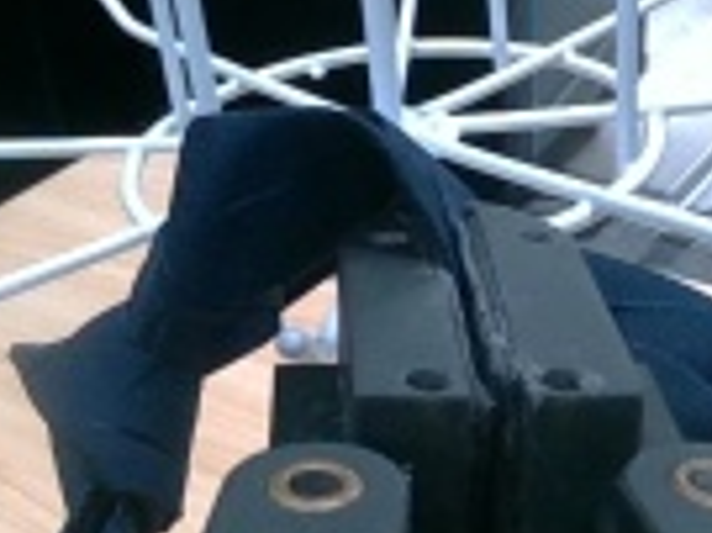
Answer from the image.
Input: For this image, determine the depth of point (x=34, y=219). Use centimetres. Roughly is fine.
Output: 63
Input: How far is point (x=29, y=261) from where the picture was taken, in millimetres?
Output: 591
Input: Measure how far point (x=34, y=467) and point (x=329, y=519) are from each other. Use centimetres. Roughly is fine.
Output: 41
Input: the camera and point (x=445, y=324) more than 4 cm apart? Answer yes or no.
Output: yes
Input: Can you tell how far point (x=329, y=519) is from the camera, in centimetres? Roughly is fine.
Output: 7
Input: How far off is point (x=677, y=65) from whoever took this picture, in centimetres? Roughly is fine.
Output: 224
